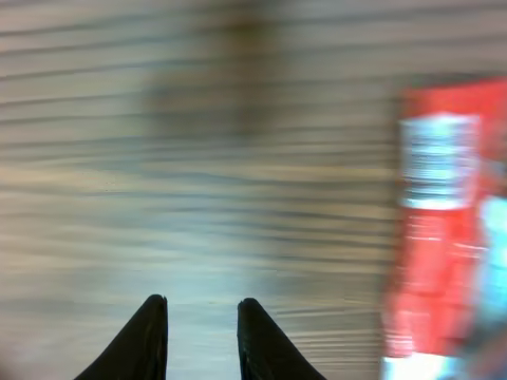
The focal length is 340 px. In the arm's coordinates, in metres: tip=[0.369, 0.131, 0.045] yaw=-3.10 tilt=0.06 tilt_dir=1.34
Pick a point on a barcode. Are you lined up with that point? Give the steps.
Barcode: at (439, 154)
Spot straight below the gripper: (208, 216)
Offset right in the image ≈ 0.078 m
Offset up in the image ≈ 0.032 m
Image right, in the arm's axes = (cos(yaw), sin(yaw)) = (cos(-3.10), sin(-3.10)) = (-0.999, -0.042)
Image up, in the arm's axes = (-sin(yaw), cos(yaw)) = (0.042, -0.999)
Move = offset right × image right + offset up × image up = 0.078 × (-0.999, -0.042) + 0.032 × (0.042, -0.999) = (-0.077, -0.035) m
Goal = tip + move = (0.369, 0.131) + (-0.077, -0.035) = (0.292, 0.096) m
Distance to move = √((-0.077)² + (-0.035)²) = 0.085 m
Lined up (within 0.02 m)? 0.085 ≥ 0.02, so no
